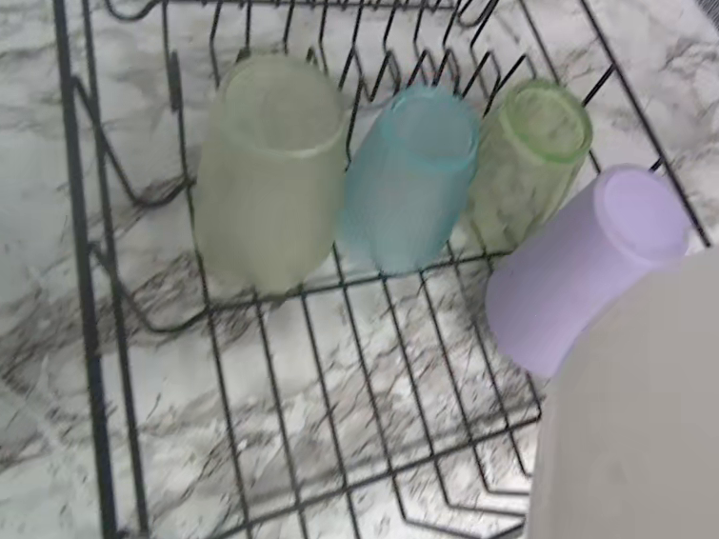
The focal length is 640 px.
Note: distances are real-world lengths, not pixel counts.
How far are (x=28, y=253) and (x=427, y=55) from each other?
1.016 ft

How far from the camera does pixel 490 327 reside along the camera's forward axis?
1.356 ft

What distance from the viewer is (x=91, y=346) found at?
28.3cm

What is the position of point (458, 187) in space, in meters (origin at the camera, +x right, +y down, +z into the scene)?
(0.057, -0.043, 0.351)

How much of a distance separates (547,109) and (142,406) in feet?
0.919

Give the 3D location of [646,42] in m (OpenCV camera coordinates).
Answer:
(0.306, -0.228, 0.620)

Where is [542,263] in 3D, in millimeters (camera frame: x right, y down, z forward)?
(107, -3, 358)

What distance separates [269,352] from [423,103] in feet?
0.547

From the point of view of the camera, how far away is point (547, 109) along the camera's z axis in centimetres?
38.5

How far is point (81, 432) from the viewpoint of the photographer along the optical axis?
38.1 cm

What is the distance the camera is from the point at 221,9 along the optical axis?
0.508m

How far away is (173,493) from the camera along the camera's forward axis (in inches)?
14.75

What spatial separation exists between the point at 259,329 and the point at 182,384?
49mm

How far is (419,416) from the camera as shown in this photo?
1.345ft

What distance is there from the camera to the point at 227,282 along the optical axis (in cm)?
41.6

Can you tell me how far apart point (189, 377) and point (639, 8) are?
0.570m

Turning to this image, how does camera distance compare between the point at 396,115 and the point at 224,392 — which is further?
the point at 224,392

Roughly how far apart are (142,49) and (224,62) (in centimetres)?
5.2

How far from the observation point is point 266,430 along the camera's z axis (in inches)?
15.50

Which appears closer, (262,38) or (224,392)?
(224,392)

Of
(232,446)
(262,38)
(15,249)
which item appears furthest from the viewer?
(262,38)

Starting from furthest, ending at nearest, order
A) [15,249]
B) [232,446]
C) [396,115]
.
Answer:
[15,249], [232,446], [396,115]
